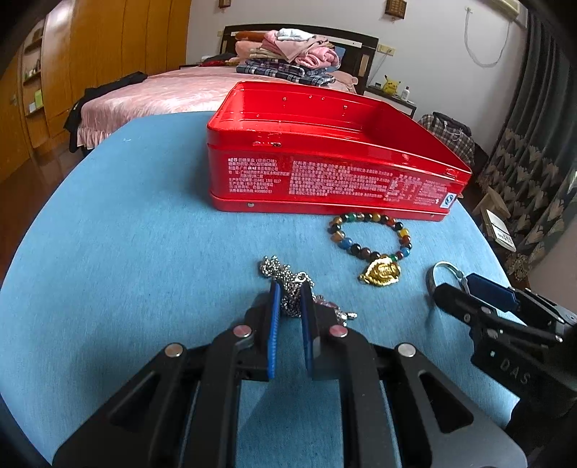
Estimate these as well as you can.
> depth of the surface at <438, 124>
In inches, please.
57.2
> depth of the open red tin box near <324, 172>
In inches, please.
5.9
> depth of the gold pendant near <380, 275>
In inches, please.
5.5
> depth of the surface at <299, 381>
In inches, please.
3.7
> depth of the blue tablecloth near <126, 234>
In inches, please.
5.4
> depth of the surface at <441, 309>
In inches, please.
4.9
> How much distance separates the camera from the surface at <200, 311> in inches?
4.4
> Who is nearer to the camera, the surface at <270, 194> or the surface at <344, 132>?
surface at <270, 194>
